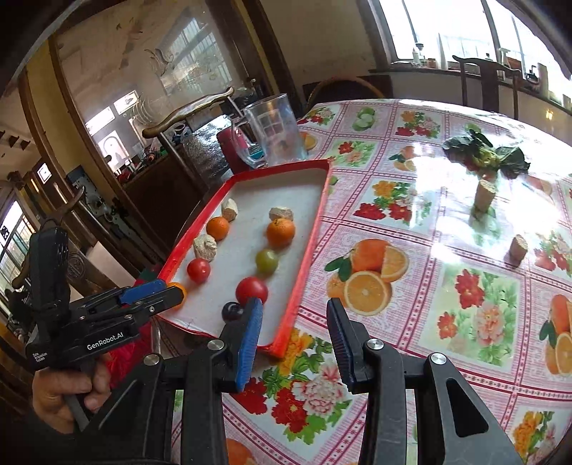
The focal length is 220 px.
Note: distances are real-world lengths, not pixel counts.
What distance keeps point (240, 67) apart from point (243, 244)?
5.613ft

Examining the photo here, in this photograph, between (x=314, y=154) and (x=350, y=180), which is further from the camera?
(x=314, y=154)

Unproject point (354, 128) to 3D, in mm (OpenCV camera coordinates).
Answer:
(139, -259, 424)

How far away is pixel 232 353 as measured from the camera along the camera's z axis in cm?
7.7

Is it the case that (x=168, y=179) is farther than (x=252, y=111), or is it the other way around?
(x=168, y=179)

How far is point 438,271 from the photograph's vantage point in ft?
0.595

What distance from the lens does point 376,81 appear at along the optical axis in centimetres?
121.1

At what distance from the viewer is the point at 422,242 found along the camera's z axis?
0.211m

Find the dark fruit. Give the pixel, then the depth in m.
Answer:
(232,311), 0.198 m

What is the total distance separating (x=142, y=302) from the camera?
155mm

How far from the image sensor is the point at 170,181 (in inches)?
41.85

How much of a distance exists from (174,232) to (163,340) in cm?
114.5

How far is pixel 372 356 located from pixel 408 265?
0.155m

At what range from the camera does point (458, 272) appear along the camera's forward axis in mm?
171

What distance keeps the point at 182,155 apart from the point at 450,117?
0.828m

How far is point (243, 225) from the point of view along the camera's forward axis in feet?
1.092

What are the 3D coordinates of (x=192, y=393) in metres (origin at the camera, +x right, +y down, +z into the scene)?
(-0.031, 0.045, 0.051)
